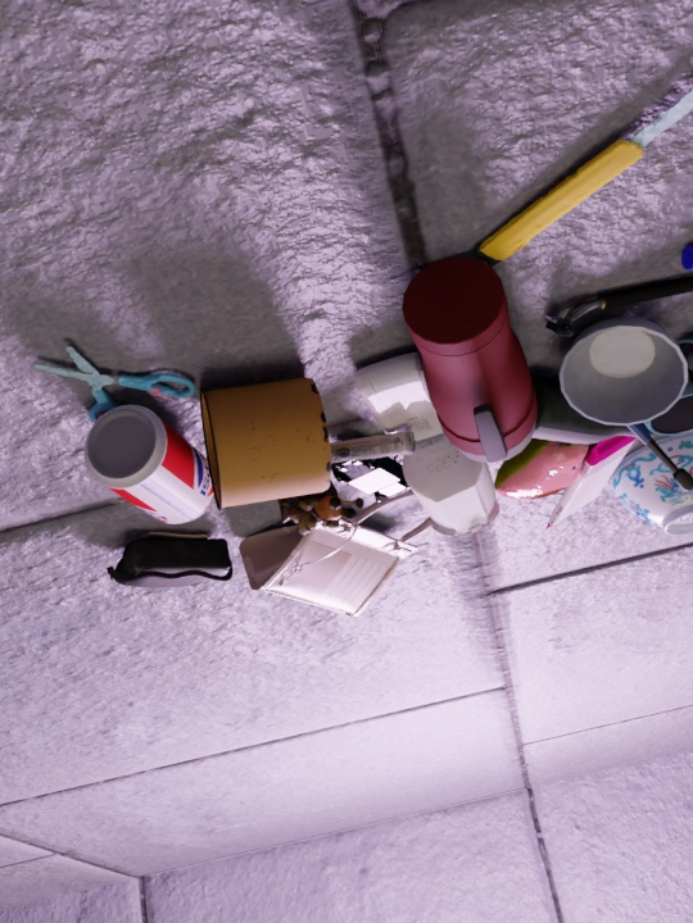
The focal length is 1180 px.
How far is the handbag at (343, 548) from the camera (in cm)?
126.5
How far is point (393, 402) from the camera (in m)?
1.01
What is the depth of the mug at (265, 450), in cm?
97.6
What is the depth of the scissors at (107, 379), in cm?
93.2
